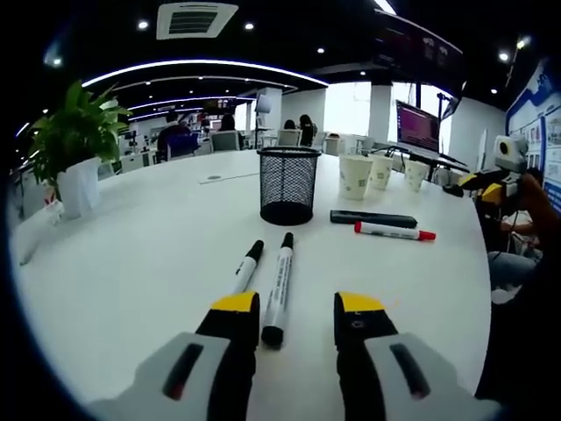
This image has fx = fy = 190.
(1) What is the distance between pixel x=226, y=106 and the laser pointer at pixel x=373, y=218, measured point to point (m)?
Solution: roughly 3.50 meters
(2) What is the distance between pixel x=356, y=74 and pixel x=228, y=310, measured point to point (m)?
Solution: roughly 5.71 meters
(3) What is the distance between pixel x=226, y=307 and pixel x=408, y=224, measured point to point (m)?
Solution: roughly 0.28 meters
